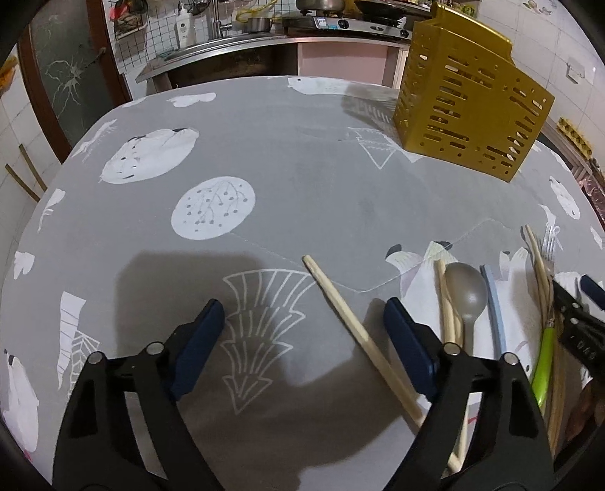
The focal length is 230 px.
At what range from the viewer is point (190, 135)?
205 millimetres

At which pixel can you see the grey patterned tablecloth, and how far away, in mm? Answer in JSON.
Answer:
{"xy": [302, 181], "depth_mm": 166}

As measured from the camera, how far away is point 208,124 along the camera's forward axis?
217 mm

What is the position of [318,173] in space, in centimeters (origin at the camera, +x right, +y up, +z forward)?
(1.2, 5.1, 17.1)

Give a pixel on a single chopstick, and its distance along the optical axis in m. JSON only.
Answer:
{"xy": [355, 332], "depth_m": 0.107}

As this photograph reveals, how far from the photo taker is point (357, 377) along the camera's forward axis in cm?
9.7

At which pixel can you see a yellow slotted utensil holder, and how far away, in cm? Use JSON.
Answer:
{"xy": [469, 110], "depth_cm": 14.4}

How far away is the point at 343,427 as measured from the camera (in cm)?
8.2

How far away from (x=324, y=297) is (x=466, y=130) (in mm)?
200

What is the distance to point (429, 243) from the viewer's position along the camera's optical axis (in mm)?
140

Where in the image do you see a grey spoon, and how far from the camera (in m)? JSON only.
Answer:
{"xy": [466, 295], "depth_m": 0.116}

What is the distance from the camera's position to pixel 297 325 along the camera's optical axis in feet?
0.366

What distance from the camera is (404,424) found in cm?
8.0

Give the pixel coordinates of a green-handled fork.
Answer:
(545,358)

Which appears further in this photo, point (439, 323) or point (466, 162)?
point (466, 162)

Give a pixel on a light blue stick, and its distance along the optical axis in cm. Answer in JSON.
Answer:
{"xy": [494, 302], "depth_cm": 11.2}

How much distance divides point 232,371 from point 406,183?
0.175 metres

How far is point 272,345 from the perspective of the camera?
4.15 inches

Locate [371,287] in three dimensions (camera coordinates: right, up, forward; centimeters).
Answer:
(3.8, -2.6, 12.4)

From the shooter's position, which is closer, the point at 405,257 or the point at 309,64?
the point at 405,257

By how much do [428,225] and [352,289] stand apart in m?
0.076

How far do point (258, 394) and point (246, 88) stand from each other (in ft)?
1.112

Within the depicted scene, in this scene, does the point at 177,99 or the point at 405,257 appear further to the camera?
the point at 177,99
